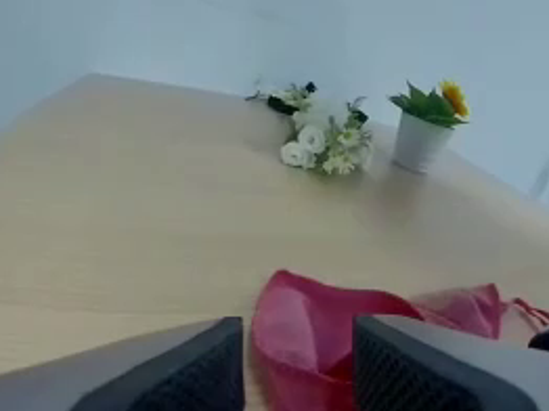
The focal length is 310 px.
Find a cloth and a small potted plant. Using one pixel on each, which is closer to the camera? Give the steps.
Cloth: pixel (300, 319), depth ≈ 17.7 cm
Small potted plant: pixel (432, 116), depth ≈ 51.8 cm
Depths: 17.7 < 51.8
Closer to the camera: cloth
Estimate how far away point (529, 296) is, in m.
0.27
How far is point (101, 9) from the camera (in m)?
0.61
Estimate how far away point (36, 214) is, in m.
0.20
